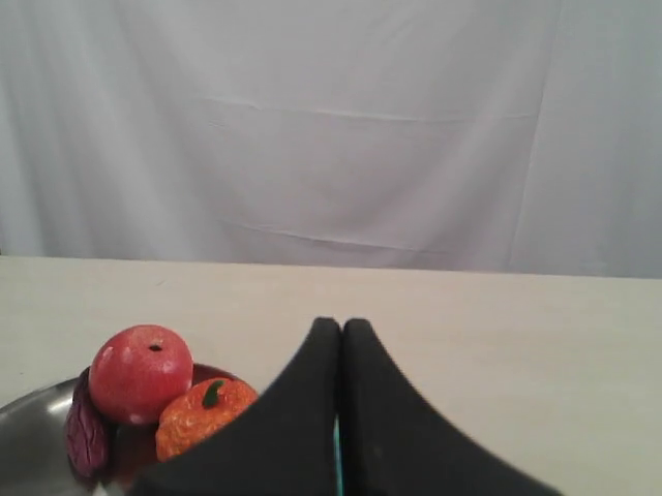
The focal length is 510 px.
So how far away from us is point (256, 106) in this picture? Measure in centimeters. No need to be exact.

Approximately 101 centimeters.

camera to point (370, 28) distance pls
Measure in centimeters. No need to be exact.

Approximately 94 centimeters.

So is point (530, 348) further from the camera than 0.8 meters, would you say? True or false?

False.

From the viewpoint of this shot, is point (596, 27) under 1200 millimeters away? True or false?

True.

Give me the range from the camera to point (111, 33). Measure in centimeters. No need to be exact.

Approximately 98 centimeters.

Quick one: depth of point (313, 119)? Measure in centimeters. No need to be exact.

Approximately 101 centimeters.

